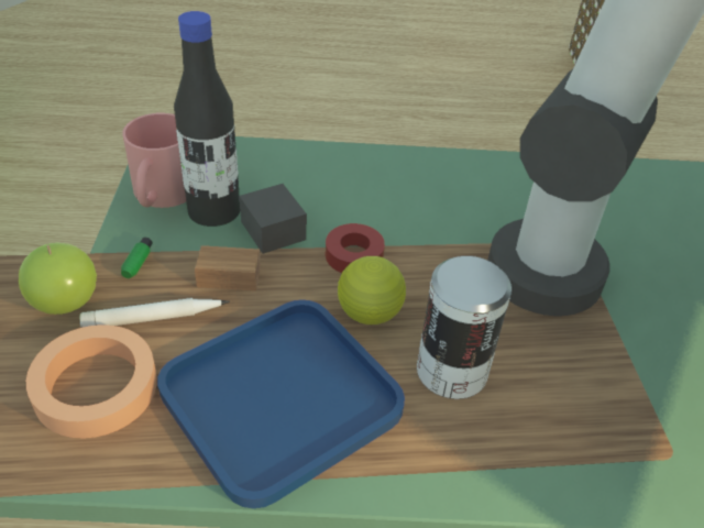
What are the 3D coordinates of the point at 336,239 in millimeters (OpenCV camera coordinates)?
(-17, -27, 794)

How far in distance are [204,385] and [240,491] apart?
0.119 meters

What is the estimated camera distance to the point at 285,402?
65.6 centimetres

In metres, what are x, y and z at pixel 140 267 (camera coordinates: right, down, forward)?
(-0.219, 0.004, 0.765)

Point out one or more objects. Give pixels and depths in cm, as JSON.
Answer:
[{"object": "tray", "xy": [278, 400], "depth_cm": 65.6}, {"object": "block", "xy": [228, 267], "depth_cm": 74.1}, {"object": "mug", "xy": [154, 162], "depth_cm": 80.6}, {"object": "plug", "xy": [136, 257], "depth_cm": 76.3}]

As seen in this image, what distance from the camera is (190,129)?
2.440 feet

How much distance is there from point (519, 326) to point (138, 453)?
38.0 centimetres

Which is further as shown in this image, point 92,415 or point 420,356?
point 420,356

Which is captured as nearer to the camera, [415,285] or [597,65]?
[597,65]

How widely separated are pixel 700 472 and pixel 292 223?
1.486 feet

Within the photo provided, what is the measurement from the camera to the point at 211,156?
766 mm

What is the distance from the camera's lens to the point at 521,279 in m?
0.739

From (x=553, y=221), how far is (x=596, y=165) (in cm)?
8.8

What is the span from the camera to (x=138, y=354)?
0.660m

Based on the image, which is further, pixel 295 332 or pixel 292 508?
pixel 295 332

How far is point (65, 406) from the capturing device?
617 millimetres

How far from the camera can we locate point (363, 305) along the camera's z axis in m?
0.690

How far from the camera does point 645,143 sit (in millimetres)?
2710
